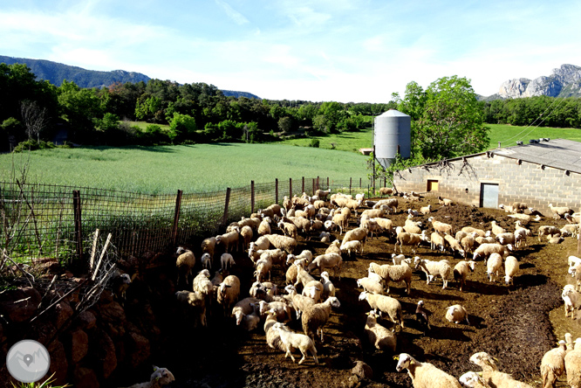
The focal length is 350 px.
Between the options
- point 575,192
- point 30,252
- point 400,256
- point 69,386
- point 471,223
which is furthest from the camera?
point 575,192

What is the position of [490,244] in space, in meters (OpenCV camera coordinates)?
(6.98, 1.75, 12.28)

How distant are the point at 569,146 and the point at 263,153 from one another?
40983 mm

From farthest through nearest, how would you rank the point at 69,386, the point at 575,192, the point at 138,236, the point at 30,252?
1. the point at 575,192
2. the point at 138,236
3. the point at 30,252
4. the point at 69,386

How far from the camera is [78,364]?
570 cm

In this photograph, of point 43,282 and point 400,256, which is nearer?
point 43,282

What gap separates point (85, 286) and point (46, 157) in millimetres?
34646

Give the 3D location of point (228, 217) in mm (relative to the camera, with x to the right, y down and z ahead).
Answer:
(-2585, 972, 14812)

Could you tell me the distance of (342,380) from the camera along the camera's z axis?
20.3ft

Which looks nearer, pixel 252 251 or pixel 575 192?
pixel 252 251

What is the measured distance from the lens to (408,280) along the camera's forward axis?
9.76 metres

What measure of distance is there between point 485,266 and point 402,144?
22359 mm

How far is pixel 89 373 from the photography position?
569 centimetres

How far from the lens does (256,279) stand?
10.7m

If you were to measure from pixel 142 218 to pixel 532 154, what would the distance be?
2562 cm

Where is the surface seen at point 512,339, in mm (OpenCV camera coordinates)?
(4809, 3146, 7633)

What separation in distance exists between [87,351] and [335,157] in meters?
56.9

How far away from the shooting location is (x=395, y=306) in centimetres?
796

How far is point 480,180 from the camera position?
2372cm

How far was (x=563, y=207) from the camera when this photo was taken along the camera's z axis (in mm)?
20016

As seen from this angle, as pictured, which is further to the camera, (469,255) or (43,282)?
(469,255)

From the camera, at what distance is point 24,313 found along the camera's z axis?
5277 mm

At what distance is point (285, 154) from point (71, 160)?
33558 mm
